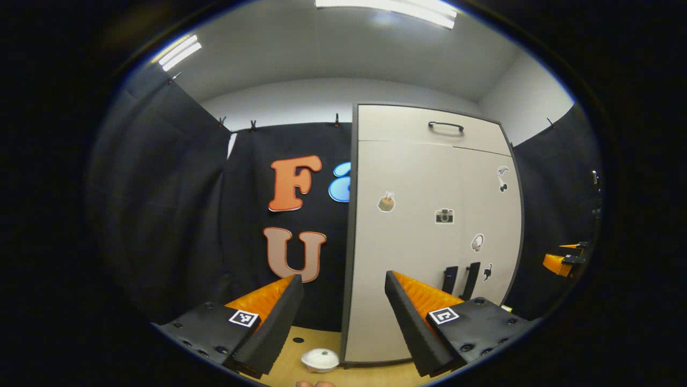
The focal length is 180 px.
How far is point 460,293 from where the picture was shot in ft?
1.033

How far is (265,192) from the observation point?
79.8 cm

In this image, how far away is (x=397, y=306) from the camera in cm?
9.6

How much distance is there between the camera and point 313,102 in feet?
4.643

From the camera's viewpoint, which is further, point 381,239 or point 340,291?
point 340,291

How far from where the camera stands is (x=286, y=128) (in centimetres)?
94.1

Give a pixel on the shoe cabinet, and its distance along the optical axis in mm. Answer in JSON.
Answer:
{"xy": [408, 236], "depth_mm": 374}

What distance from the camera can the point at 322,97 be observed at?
1426 millimetres

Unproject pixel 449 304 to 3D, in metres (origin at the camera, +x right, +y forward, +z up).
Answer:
(0.068, 0.071, -0.079)

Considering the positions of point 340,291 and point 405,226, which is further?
point 340,291

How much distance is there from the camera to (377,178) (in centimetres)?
41.7

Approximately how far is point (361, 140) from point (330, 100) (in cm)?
129.7

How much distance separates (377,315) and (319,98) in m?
1.827

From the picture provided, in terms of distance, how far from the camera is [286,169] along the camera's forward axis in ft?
2.756

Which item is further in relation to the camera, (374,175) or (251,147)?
(251,147)

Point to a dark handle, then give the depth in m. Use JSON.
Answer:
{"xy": [446, 126], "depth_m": 0.438}

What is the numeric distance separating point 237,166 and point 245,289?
756 millimetres

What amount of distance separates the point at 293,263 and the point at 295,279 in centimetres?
69.7

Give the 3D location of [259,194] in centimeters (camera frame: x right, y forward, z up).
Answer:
(-41.9, 79.4, 0.3)

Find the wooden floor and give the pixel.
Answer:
[292,371]
